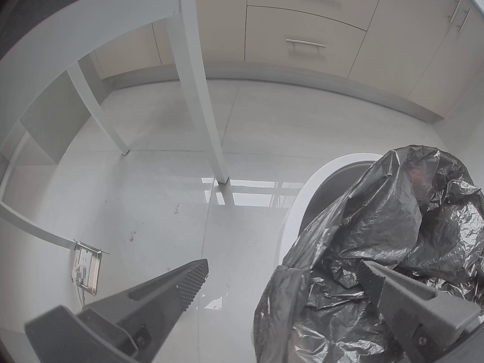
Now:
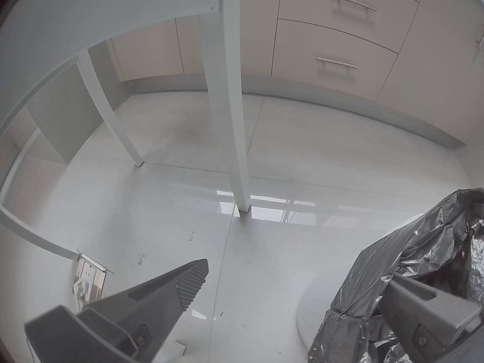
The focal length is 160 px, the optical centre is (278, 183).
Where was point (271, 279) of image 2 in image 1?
[250, 242]
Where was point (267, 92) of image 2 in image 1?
[243, 77]
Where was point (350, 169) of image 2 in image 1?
[323, 141]
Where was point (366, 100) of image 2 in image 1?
[339, 77]
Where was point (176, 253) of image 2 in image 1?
[164, 227]
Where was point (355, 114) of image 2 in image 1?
[329, 92]
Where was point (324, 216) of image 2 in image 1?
[298, 183]
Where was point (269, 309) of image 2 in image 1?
[250, 269]
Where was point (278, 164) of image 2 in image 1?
[253, 140]
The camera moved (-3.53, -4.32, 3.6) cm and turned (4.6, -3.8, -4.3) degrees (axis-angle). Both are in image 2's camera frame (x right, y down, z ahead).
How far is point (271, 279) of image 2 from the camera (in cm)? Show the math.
Match in image 1: (250, 242)
Lens distortion: too large to triangulate
Depth ≈ 29.1 cm
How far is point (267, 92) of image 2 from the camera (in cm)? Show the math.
Match in image 1: (243, 77)
Lens distortion: too large to triangulate
Depth ≈ 67.3 cm
